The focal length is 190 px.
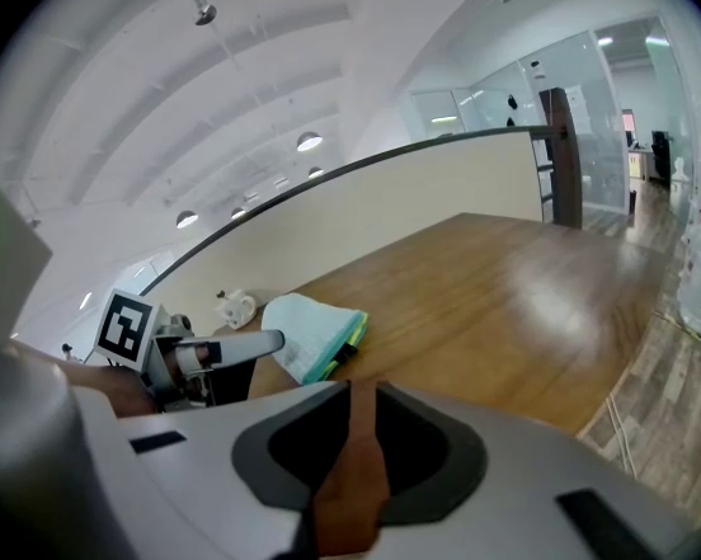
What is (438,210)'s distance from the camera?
59.3 centimetres

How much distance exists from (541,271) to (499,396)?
214 mm

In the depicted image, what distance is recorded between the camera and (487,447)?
0.04m

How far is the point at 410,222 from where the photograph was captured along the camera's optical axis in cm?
59.5

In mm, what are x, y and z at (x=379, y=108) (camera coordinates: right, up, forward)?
(445, 3059, 2730)

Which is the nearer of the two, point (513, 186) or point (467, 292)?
point (467, 292)

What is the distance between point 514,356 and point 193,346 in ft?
1.01

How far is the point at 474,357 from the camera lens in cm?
16.3

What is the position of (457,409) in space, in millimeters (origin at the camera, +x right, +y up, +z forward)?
(45, -55, 64)

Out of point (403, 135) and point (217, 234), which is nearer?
point (217, 234)

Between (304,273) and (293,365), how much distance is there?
393 millimetres

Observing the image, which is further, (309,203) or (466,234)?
(309,203)

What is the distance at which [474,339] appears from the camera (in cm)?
18.1

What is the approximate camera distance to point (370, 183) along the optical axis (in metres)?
0.54

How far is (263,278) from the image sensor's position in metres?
0.59

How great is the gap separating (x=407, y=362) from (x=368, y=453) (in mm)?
103

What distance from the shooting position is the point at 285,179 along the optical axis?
4.72 metres

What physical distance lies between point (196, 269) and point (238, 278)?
0.15 m

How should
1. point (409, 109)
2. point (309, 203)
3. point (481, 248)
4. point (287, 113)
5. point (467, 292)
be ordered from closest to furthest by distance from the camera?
point (467, 292) → point (481, 248) → point (309, 203) → point (409, 109) → point (287, 113)

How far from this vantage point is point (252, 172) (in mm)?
4253

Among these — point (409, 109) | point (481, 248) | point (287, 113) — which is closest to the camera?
point (481, 248)

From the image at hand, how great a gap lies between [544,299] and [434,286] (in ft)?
0.54

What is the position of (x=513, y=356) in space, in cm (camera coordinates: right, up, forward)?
(15.7, -7.4, 14.0)
